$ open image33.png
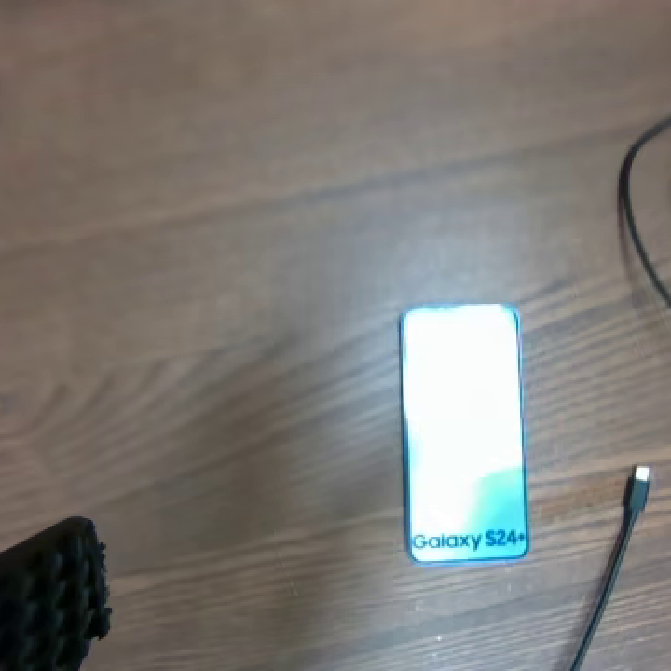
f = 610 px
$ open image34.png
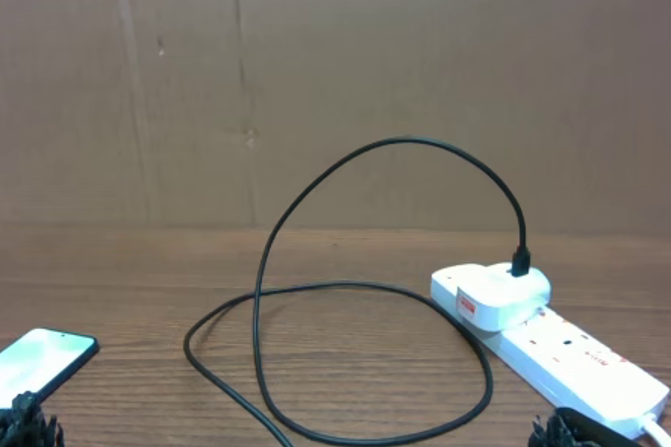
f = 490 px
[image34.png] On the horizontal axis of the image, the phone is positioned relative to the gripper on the left.
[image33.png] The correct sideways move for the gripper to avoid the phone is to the left.
